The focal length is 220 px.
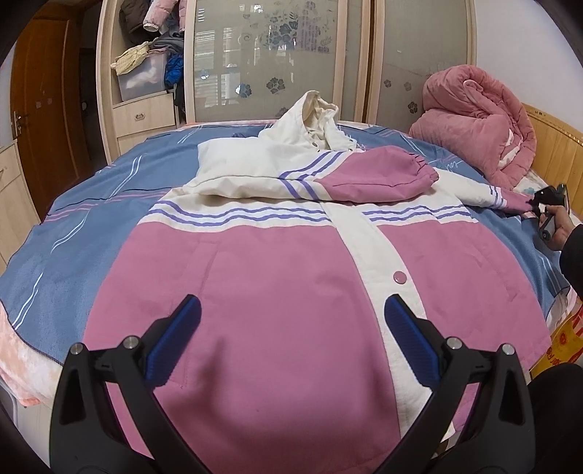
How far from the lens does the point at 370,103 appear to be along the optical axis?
3.459 ft

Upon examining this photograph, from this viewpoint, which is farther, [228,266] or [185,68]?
[185,68]

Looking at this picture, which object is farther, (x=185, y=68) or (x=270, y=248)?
(x=185, y=68)

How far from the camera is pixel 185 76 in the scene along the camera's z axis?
82.5 cm

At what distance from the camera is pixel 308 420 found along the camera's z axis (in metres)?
0.10

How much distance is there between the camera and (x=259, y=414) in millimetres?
106

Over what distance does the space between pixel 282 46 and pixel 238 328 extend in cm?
119.4

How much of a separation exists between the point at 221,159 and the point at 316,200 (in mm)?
152

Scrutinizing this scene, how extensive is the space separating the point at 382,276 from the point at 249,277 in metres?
0.12

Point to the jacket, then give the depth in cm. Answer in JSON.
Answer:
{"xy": [277, 277], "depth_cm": 18.3}

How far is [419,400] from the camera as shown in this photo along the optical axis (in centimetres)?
11.4

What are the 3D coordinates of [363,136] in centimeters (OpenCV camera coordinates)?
(28.0, -37.6, 79.6)

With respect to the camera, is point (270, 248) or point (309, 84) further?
point (309, 84)

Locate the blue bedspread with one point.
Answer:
[73, 226]

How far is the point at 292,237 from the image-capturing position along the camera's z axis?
228 mm

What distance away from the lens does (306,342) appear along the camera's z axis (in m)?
0.14

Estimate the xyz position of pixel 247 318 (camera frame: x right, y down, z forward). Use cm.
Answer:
(-3.2, 6.2, 15.3)

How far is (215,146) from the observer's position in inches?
13.99

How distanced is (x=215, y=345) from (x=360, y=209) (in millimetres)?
256
